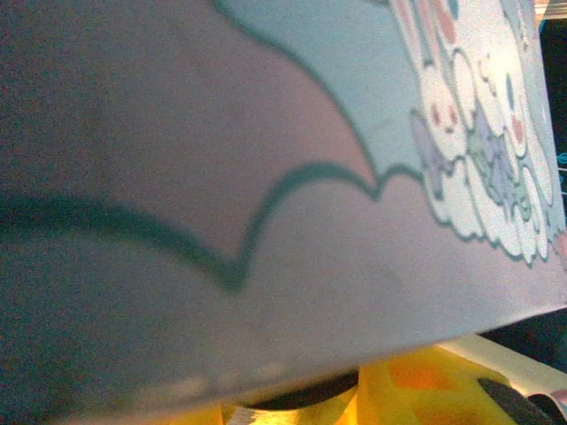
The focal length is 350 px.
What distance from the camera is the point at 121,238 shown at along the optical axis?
0.108 ft

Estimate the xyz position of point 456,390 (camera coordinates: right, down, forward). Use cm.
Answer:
(3.0, 3.1, 5.9)

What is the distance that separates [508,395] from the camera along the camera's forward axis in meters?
0.057

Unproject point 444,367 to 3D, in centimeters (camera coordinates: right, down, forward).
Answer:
(3.1, 3.0, 6.6)

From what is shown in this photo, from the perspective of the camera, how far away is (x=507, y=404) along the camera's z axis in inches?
2.16

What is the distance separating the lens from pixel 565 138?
1.812ft

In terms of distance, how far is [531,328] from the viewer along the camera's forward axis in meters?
0.539

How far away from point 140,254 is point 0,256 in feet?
0.036

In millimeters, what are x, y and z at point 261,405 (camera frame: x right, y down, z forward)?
(-4, 32, 56)

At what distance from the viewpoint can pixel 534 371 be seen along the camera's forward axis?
1.336 ft

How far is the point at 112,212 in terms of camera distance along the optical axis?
3.3cm

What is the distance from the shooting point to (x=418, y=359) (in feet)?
0.234

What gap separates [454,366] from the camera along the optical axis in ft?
0.216
